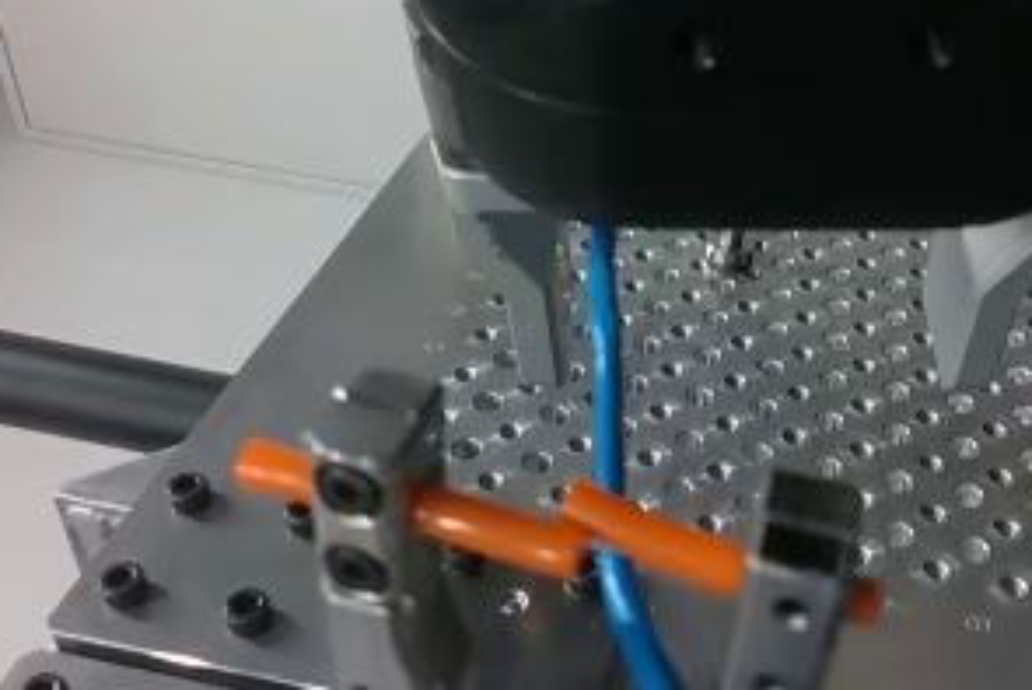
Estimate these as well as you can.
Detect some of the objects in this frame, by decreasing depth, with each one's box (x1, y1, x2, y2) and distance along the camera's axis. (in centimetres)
1. black bolt: [168, 473, 213, 515], 26.8 cm
2. black bolt: [283, 501, 315, 539], 26.4 cm
3. black bolt: [444, 546, 486, 578], 25.7 cm
4. black bolt: [224, 588, 273, 637], 24.5 cm
5. black bolt: [98, 564, 150, 609], 24.3 cm

